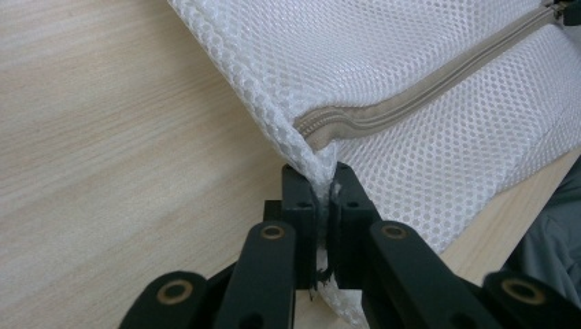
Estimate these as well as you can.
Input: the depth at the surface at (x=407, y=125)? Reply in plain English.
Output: 0.142m from the camera.
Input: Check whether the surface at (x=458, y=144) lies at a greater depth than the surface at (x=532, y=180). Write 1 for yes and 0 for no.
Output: 0
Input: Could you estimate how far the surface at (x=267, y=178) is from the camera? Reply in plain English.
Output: It's about 0.128m away.
